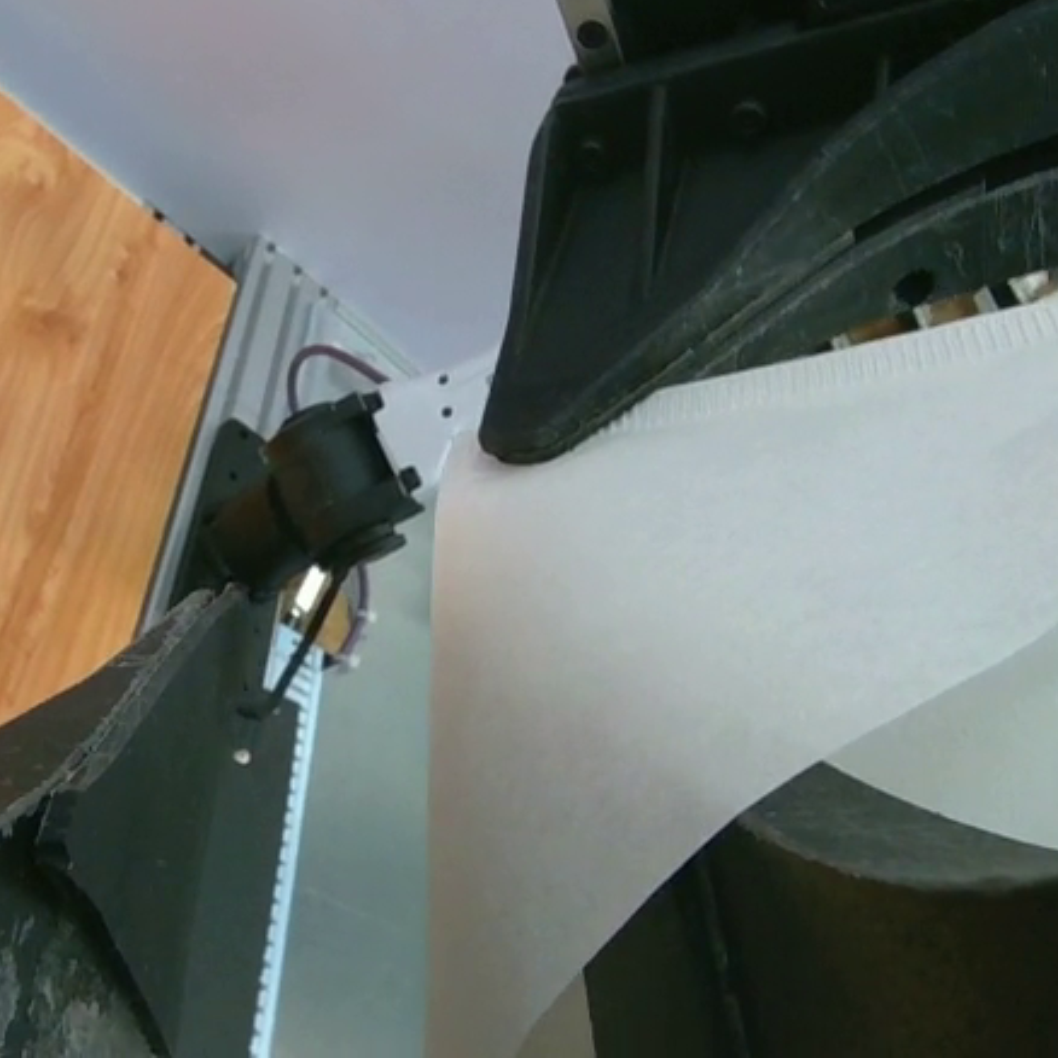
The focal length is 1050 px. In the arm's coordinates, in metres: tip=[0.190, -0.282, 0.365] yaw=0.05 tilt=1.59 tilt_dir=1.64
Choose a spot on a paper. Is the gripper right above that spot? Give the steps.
Paper: at (757, 537)
Going straight down, the gripper lands at: (385, 610)
Gap right in the picture ≈ 0.013 m
Gap up in the picture ≈ -0.009 m, ignoring height (the point only appears above the landing spot because of the viewpoint)
Picture right, in the arm's axes = (cos(yaw), sin(yaw)) = (cos(0.05), sin(0.05)) = (0.999, 0.050)
Picture up, in the arm's axes = (-sin(yaw), cos(yaw)) = (-0.050, 0.999)
Move = gap right × picture right + gap up × picture up = 0.013 × (0.999, 0.050) + (-0.009) × (-0.050, 0.999) = (0.013, -0.008) m
Target = tip + move = (0.190, -0.282) + (0.013, -0.008) = (0.203, -0.290) m
Length of the move = √(0.013² + (-0.008)²) = 0.015 m
Lined up (within 0.02 m)? 0.015 < 0.02, so yes
